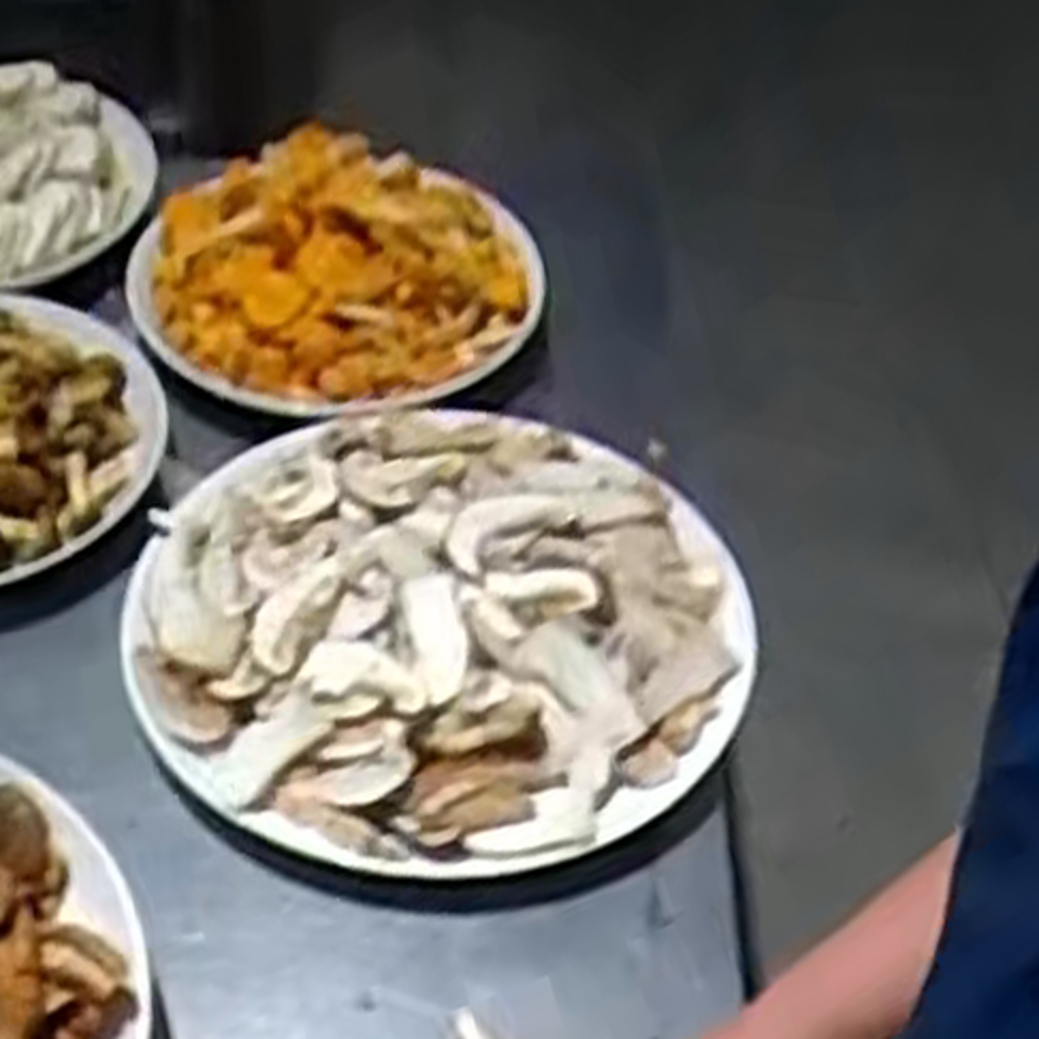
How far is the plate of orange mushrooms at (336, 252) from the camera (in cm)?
100.0
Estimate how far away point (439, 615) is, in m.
0.79
